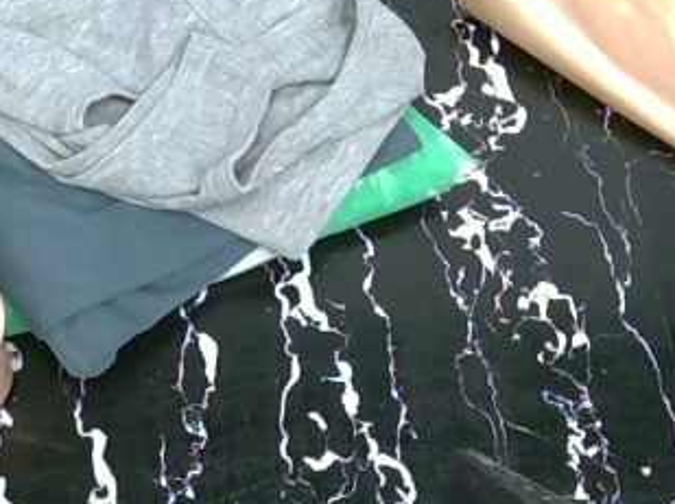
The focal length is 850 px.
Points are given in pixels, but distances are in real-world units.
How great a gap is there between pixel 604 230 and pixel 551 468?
0.140 meters

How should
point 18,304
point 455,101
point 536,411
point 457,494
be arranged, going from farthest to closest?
point 455,101 > point 536,411 > point 18,304 > point 457,494

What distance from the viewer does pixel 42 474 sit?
0.384 m

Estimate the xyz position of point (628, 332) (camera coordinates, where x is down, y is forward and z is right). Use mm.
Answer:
(44, 473, 151)

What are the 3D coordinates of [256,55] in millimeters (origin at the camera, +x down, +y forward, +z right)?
(-98, 441, -42)

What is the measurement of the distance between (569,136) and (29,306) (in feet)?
1.046

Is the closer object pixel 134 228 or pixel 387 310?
pixel 134 228

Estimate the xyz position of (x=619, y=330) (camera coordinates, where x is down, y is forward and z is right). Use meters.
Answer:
(0.043, 0.473, 0.146)

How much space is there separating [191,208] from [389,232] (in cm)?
11.9

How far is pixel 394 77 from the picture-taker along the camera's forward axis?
0.453m

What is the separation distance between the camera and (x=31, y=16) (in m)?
0.430

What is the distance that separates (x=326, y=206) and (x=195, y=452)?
5.34 inches

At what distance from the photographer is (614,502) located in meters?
0.431

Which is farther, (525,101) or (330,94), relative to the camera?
(525,101)

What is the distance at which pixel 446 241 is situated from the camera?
47.8cm

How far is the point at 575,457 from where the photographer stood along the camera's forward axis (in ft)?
1.437

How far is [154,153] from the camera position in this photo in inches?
15.79

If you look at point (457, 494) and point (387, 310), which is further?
point (387, 310)

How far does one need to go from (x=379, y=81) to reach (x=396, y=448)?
0.603 feet

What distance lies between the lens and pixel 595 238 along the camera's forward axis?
494mm

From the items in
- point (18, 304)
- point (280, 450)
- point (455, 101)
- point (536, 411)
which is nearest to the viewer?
point (18, 304)

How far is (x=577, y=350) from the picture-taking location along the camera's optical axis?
0.464m

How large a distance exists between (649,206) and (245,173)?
0.784ft
